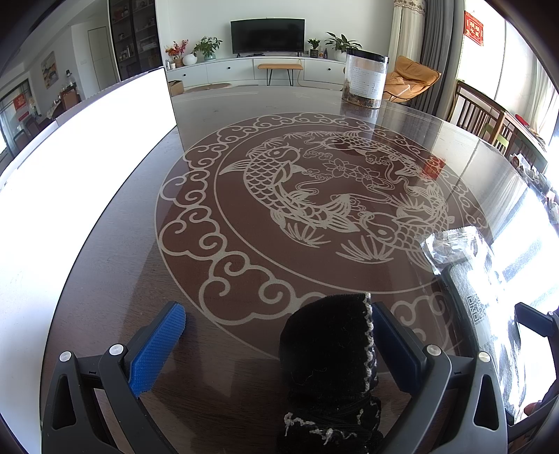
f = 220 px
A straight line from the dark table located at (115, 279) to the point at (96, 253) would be 4 cm long.
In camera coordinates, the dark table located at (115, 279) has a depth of 13 cm.
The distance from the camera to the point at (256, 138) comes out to 23 cm.
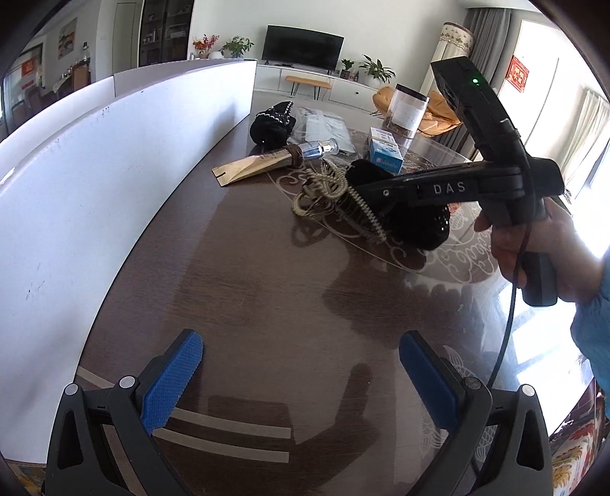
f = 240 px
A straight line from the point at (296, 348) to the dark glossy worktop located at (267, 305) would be 3 cm long.
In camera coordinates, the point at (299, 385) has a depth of 11 cm.
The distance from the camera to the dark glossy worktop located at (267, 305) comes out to 14 cm.
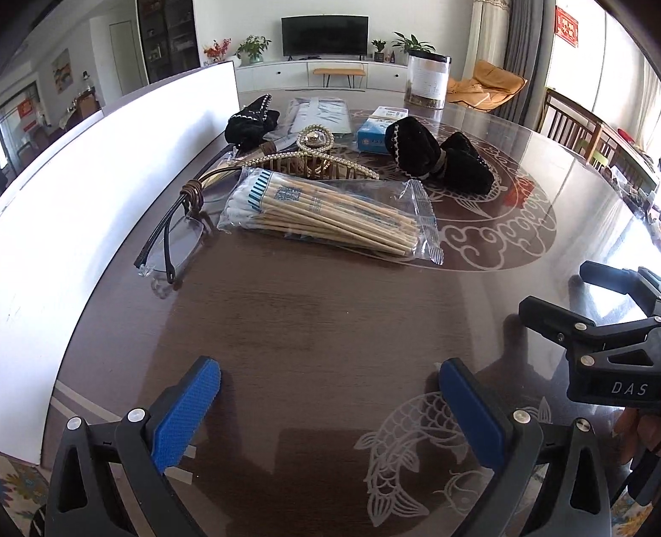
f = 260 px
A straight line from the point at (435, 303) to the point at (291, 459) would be 11 cm long.
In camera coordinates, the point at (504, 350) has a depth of 11 cm.
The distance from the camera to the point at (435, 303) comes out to 13 cm.
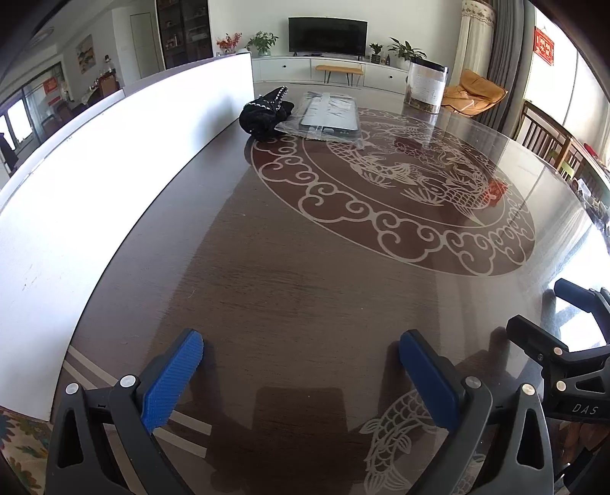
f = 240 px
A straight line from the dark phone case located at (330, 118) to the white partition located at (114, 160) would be 25 cm long.
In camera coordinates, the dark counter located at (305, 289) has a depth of 13 cm.
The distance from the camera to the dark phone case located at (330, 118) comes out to 26 cm.
